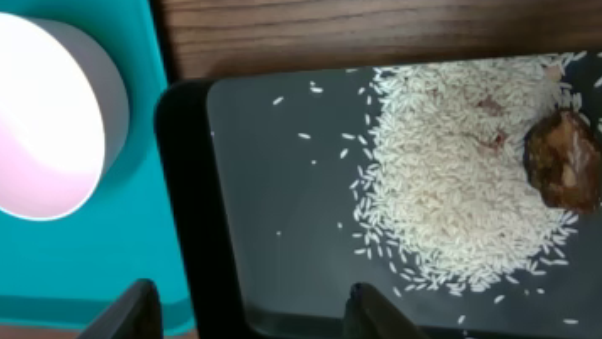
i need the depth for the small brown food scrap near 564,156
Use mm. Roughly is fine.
That's 231 millimetres.
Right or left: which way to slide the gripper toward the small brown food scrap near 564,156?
I'm going with right.
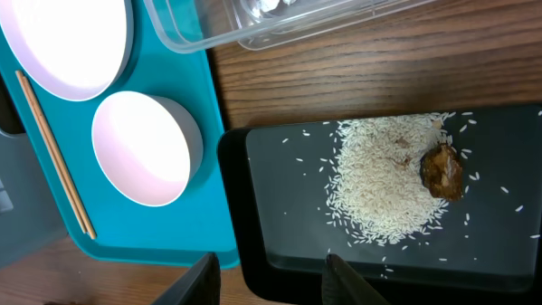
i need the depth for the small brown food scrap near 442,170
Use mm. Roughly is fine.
That's 227 millimetres.
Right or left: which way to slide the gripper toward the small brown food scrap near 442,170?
I'm going with right.
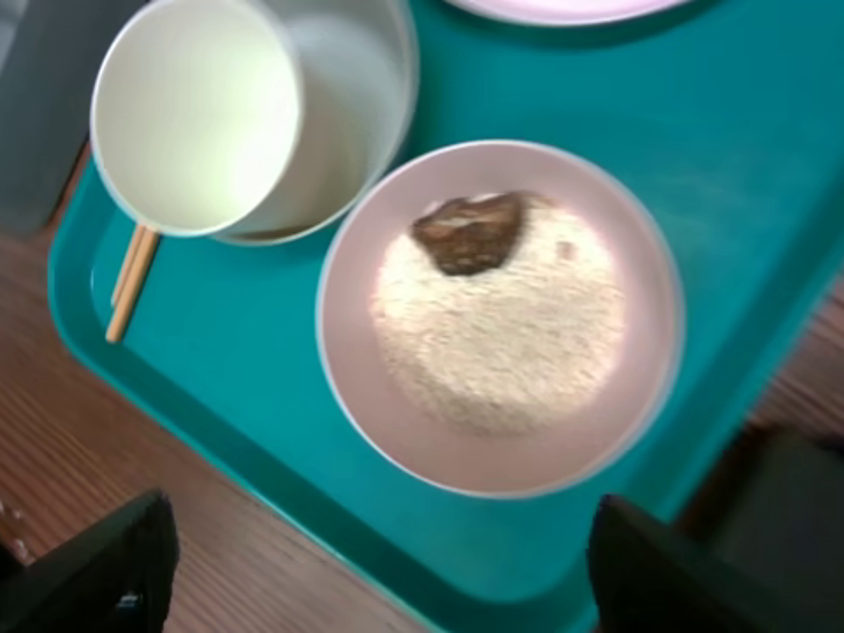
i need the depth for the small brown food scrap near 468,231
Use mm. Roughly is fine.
That's 212 millimetres.
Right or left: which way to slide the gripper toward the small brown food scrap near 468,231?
I'm going with right.
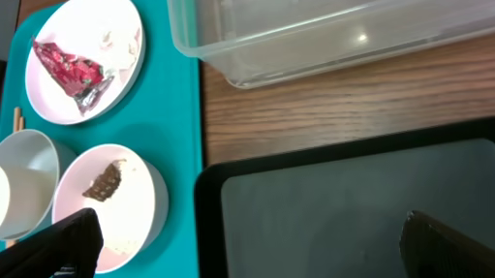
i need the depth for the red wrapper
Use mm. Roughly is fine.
That's 397 millimetres.
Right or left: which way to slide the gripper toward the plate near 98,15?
I'm going with left.
